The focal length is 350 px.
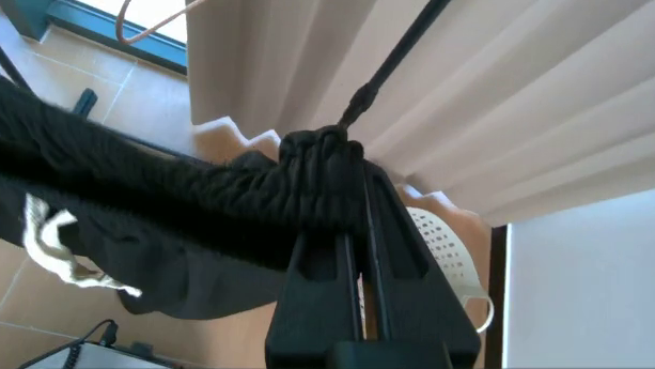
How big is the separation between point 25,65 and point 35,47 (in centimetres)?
8.0

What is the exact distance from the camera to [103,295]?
3.556 feet

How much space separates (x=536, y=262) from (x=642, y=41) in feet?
3.123

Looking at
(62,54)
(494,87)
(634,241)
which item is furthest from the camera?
(62,54)

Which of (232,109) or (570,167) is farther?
(232,109)

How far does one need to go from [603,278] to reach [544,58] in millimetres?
805

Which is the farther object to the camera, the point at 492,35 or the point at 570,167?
the point at 570,167

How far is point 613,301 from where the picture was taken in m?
1.061

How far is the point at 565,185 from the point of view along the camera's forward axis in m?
1.187

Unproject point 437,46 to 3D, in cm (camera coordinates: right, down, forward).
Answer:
(24.7, -30.8, 78.0)

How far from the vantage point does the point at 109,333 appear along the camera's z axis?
87.9 centimetres

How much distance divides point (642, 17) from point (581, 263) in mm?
881

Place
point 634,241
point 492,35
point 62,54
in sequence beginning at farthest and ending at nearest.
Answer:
point 62,54
point 634,241
point 492,35

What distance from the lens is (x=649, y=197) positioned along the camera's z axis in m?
1.052

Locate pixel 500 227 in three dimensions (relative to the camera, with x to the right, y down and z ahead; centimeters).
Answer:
(78.6, 19.4, 157.9)

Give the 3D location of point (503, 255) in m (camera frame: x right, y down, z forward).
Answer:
(0.772, 0.308, 1.520)

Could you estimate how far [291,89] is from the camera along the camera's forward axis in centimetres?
112.1

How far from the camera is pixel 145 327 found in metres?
1.102

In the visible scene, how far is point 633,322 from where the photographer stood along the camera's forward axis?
39.32 inches

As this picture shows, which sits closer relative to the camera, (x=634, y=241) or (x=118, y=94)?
(x=634, y=241)

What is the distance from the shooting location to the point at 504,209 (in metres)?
1.474

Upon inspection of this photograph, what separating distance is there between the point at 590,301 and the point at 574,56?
2.800 ft

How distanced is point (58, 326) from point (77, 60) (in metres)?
0.925
